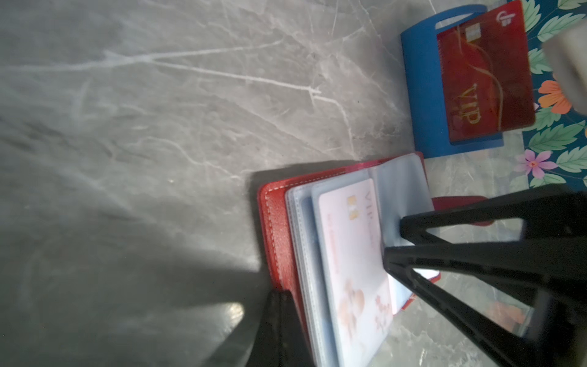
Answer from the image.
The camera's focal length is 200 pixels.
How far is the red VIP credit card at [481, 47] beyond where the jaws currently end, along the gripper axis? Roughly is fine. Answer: About 12 cm
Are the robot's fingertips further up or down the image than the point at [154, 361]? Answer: Up
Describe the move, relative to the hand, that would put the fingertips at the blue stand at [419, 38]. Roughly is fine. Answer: Right: 12 cm, up: 11 cm, forward: 14 cm
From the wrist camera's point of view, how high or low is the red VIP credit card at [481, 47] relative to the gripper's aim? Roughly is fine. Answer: Up: 11 cm
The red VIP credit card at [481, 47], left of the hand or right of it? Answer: Right
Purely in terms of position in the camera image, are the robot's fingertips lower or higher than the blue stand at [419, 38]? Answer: Lower
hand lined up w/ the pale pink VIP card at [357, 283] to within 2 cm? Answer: No
